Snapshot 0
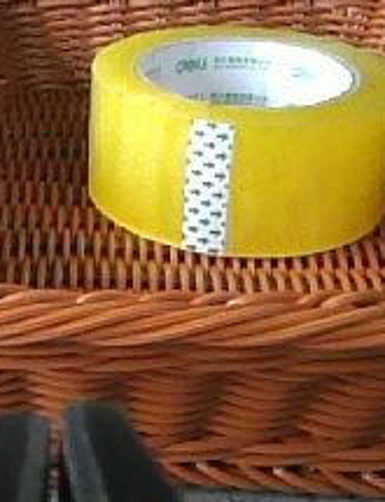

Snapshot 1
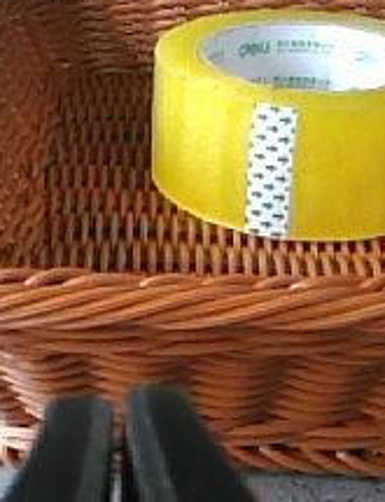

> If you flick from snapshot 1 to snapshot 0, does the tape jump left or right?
left
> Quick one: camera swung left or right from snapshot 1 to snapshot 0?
right
